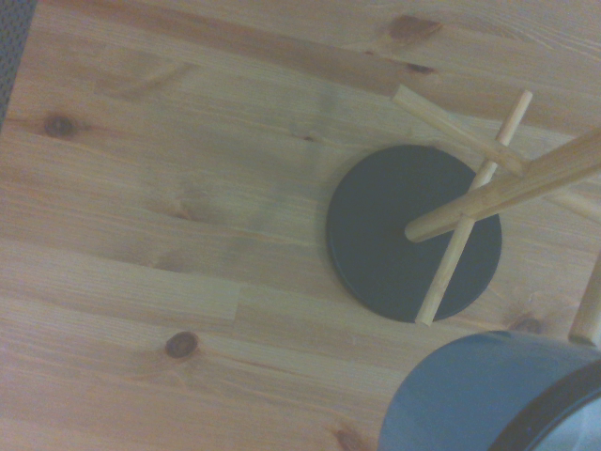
[INFO] the surface at (294, 71) distance to camera: 521 millimetres.
[INFO] line length the surface at (396, 147) to the surface at (481, 117): 92 millimetres.
[INFO] the surface at (288, 122) distance to camera: 514 millimetres.
[INFO] nearest pick (the surface at (115, 427), the surface at (564, 136)): The surface at (115, 427).
[INFO] the surface at (132, 98) z-depth: 504 millimetres.
[INFO] true distance the surface at (115, 427) to the surface at (288, 122): 296 millimetres.
